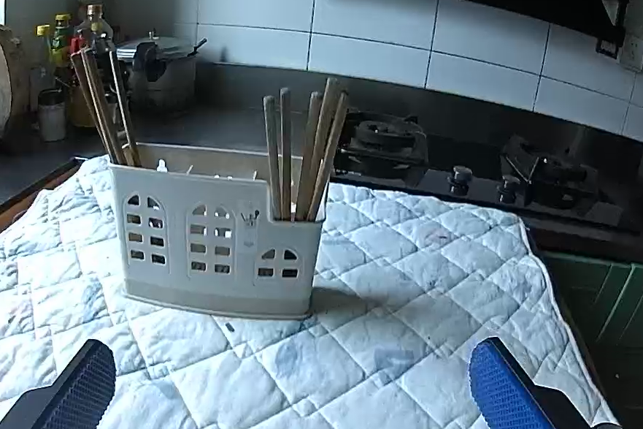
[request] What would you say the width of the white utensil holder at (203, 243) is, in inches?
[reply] 7.2 in
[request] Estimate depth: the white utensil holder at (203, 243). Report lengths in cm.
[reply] 38.8 cm
